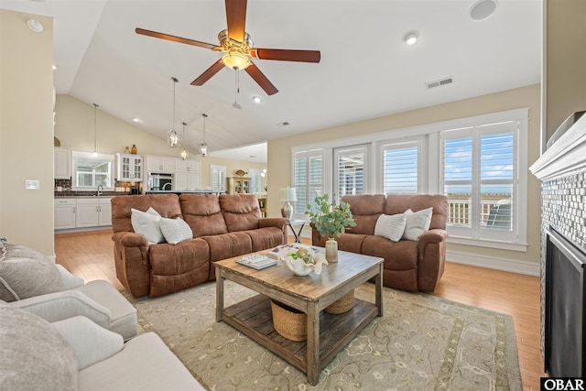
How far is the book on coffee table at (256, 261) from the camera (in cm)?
198.6
